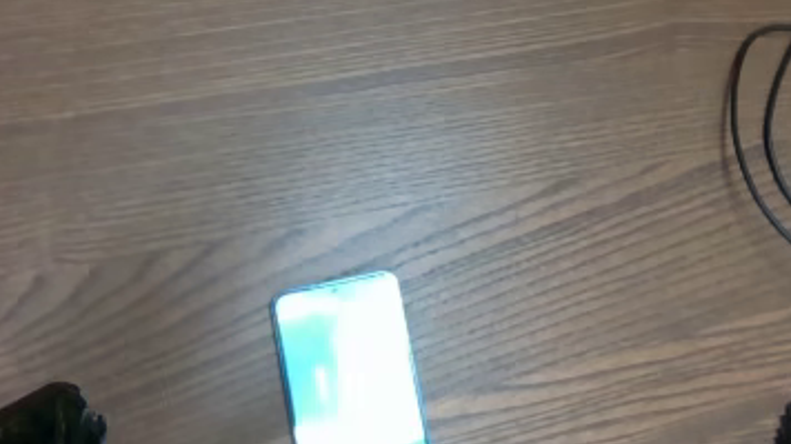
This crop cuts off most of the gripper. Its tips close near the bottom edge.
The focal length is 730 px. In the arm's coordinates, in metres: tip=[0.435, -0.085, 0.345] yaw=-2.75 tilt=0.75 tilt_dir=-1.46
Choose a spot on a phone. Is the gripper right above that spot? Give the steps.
Phone: pixel (343, 336)
Spot straight below the gripper: (293, 375)
Error right in the image ≈ 0.028 m
Error up in the image ≈ 0.022 m
Image right, in the arm's axes = (cos(yaw), sin(yaw)) = (cos(-2.75), sin(-2.75)) = (-0.924, -0.382)
Image up, in the arm's axes = (-sin(yaw), cos(yaw)) = (0.382, -0.924)
Move = error right · image right + error up · image up = 0.028 · (-0.924, -0.382) + 0.022 · (0.382, -0.924) = (-0.017, -0.031) m
Goal = tip + move = (0.435, -0.085) + (-0.017, -0.031) = (0.418, -0.116) m
Distance to move = √((-0.017)² + (-0.031)²) = 0.035 m
Lined up (within 0.02 m)? 0.035 ≥ 0.02, so no
